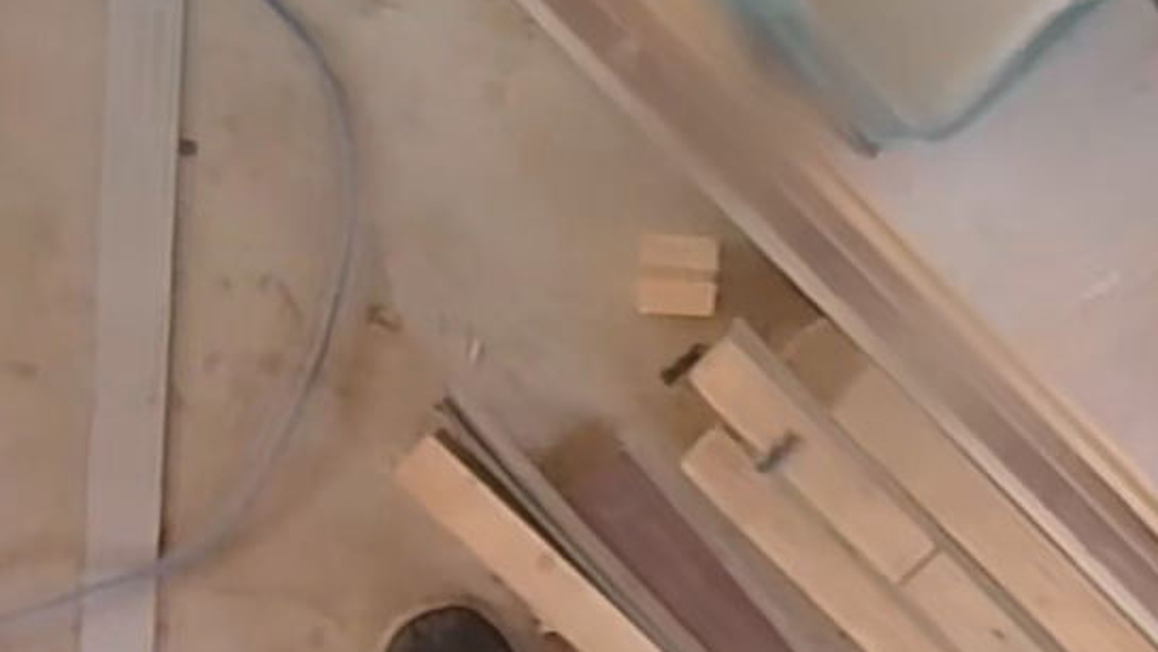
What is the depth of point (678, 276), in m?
0.806
